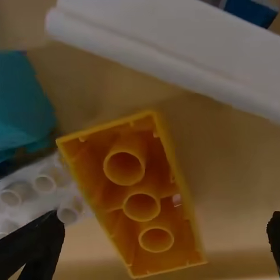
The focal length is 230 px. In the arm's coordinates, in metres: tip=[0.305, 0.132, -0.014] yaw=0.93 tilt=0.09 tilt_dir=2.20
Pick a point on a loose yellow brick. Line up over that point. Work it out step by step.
Loose yellow brick: at (140, 236)
Where the gripper would land: (163, 225)
Gap right in the picture ~ -0.008 m
Gap up in the picture ~ 0.001 m
Picture right, in the arm's axes = (cos(yaw), sin(yaw)) = (cos(0.93), sin(0.93)) = (0.598, 0.802)
Picture up, in the arm's axes = (-sin(yaw), cos(yaw)) = (-0.802, 0.598)
Move = gap right * picture right + gap up * picture up = -0.008 * (0.598, 0.802) + 0.001 * (-0.802, 0.598) = (-0.006, -0.006) m
New position = tip + move = (0.305, 0.132) + (-0.006, -0.006) = (0.299, 0.126) m
Length of the move = sqrt((-0.006)**2 + (-0.006)**2) = 0.008 m
Already lined up (within 0.02 m)? 0.008 < 0.02, so yes
